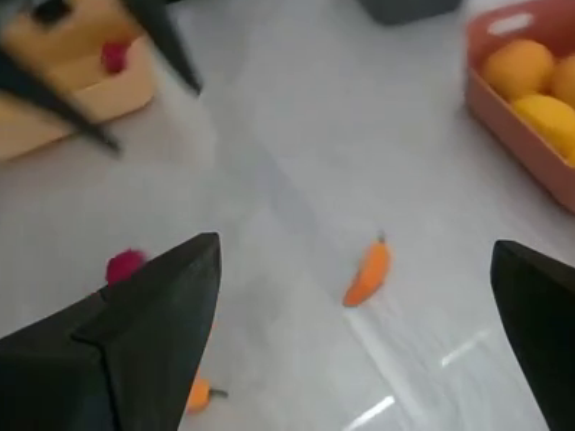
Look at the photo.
Q1. Which sideways direction is away from the yellow fruit at (548, 114) for the gripper, left or right?
A1. Left

Q2. If the gripper moves 10 cm straight forward, do its fingertips overshoot the position level with the yellow fruit at (548, 114)? Answer yes or no.
A2. No

